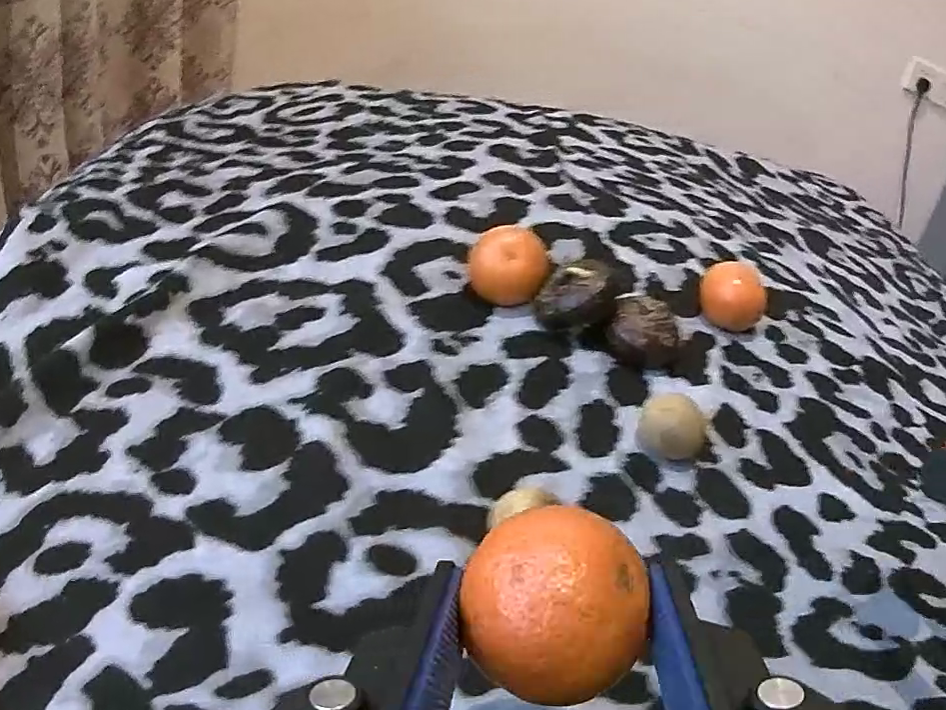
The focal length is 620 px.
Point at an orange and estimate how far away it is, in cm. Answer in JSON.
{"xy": [553, 601], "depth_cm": 10.1}
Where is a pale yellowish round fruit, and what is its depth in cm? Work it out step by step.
Location: (670, 430)
Endpoints: (640, 418), (706, 434)
Span in pixels = sqrt((706 - 640)**2 + (434 - 418)**2) = 68 px
Real span ~ 2.9 cm
Depth = focal length * real span / span in pixels = 620 * 2.9 / 68 = 26.4 cm
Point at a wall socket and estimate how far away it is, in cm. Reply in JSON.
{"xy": [942, 87], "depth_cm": 110.9}
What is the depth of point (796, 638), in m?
0.205
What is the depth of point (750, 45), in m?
1.073
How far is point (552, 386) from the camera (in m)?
0.271
